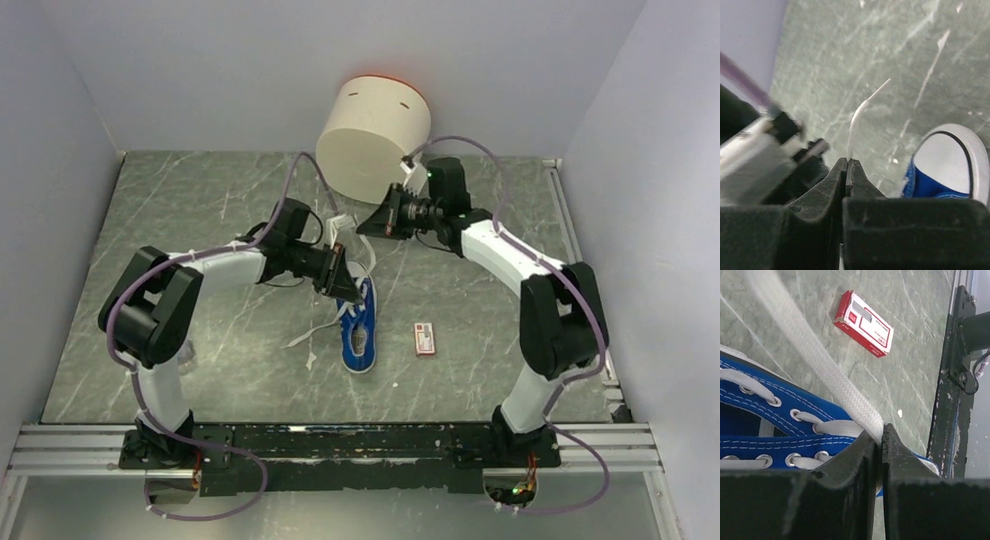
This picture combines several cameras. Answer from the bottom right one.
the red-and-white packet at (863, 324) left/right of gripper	left
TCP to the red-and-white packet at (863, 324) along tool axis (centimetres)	14.7
